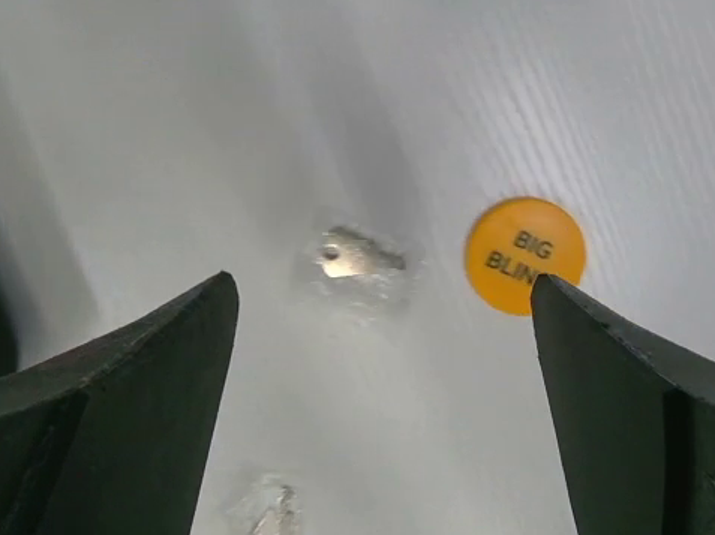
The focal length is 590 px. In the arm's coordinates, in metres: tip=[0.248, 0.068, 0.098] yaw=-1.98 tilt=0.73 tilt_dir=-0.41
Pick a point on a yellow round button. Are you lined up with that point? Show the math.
Yellow round button: pixel (525, 239)
Where the gripper would land if lowered straight down: (388, 225)
Gap right in the picture ≈ 0.055 m
Gap up in the picture ≈ -0.006 m
Picture right, in the arm's axes = (cos(yaw), sin(yaw)) = (cos(-1.98), sin(-1.98)) = (-0.398, -0.917)
Picture up, in the arm's axes = (-sin(yaw), cos(yaw)) = (0.917, -0.398)
Move = gap right × picture right + gap up × picture up = 0.055 × (-0.398, -0.917) + (-0.006) × (0.917, -0.398) = (-0.027, -0.048) m
Goal = tip + move = (0.248, 0.068) + (-0.027, -0.048) = (0.221, 0.020) m
Length of the move = √((-0.027)² + (-0.048)²) = 0.055 m
Lined up (within 0.02 m)? 0.055 ≥ 0.02, so no
